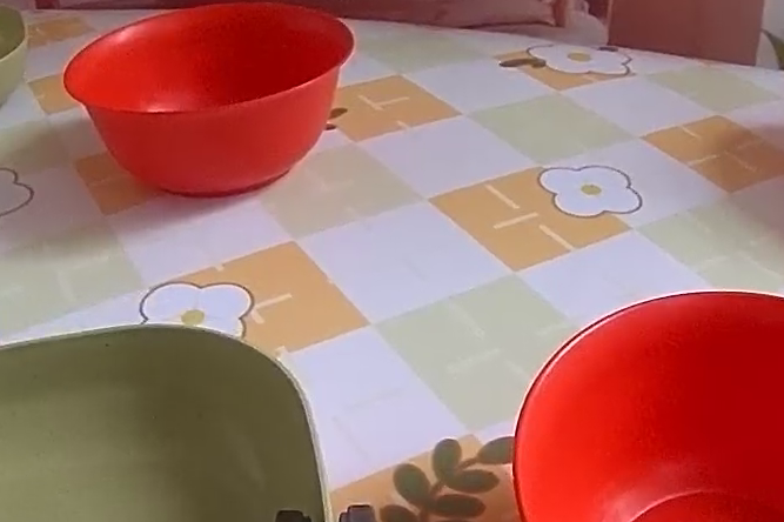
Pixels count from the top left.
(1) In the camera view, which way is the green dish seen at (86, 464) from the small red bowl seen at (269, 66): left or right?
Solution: left
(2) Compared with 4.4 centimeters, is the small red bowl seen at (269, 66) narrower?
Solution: No.
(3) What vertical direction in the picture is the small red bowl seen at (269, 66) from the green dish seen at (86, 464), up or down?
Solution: up
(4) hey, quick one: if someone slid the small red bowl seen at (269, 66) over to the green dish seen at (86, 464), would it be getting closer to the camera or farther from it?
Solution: closer
